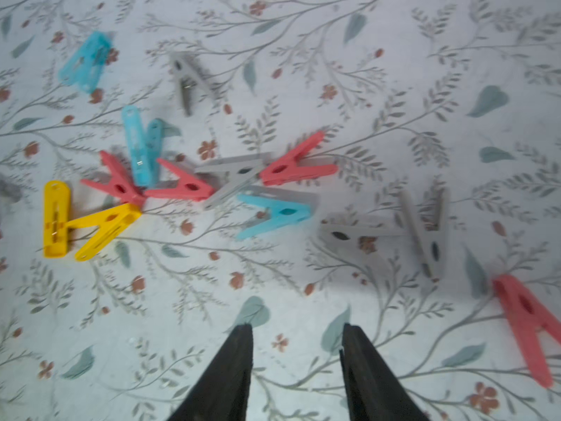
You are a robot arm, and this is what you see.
The approach-axis offset between the TCP and the teal clothespin @ [82, 69] is 182 millimetres.
The teal clothespin @ [82, 69] is positioned to the gripper's left.
